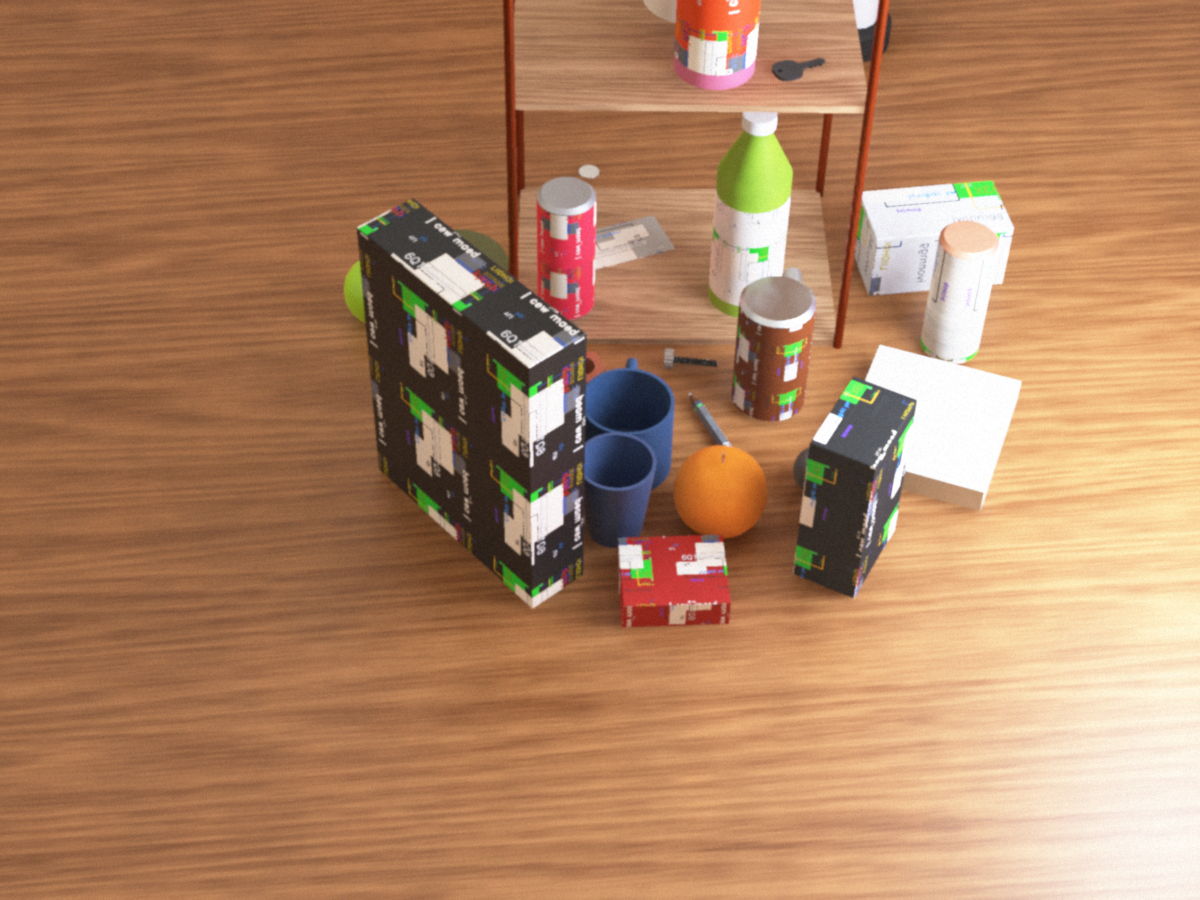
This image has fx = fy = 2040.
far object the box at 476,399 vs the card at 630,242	The card
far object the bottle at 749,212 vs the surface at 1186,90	The surface at 1186,90
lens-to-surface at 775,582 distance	1.69 m
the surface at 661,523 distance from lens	1.74 m
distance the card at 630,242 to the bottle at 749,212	0.19 m
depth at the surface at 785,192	1.81 m
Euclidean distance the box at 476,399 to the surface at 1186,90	1.00 m
